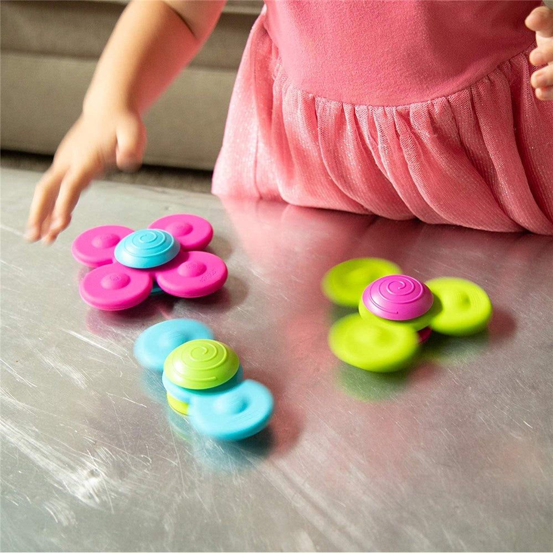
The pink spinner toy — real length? 9.6 centimetres
